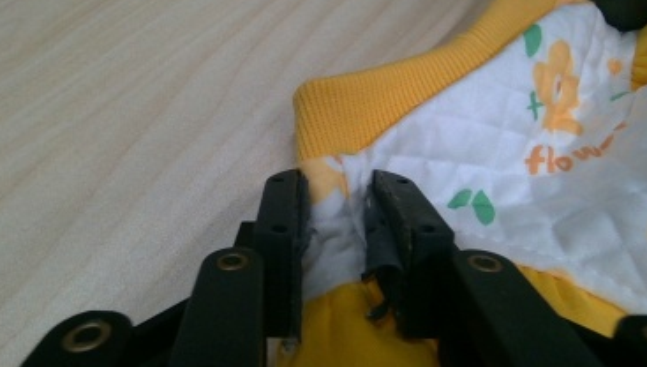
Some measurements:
- Do you see a quilted white garment anywhere? Write 1 for yes and 0 for no.
- 1
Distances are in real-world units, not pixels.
- Checking: how far is the point at (254,16) from the point at (62,140)? A rough figure will do. Tell me briefly.
- Straight line: 78 mm.
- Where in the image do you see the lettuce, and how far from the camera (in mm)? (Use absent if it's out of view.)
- absent
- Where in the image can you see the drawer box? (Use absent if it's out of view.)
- absent
- Depth estimate for the point at (170,198), please. A rough figure will do. Tell me briefly.
- Roughly 112 mm from the viewpoint.
